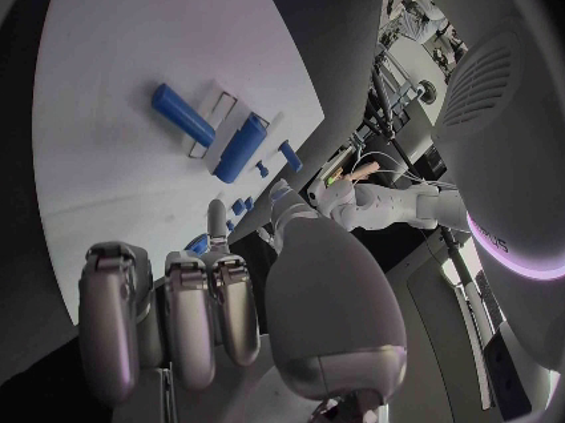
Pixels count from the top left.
Query: What is the depth of the thick blue cylinder near <245, 144> relative to the small blue cylinder near <166, 101>, as seen from the camera: closer or farther?
Result: farther
Query: From this view, does the thick blue cylinder near <245, 144> appear wider than 50 mm? Yes or no?
Result: no
Query: State which way the small blue cylinder near <166, 101> must move sideways for it to be horizontally centred in the photo.
Result: right
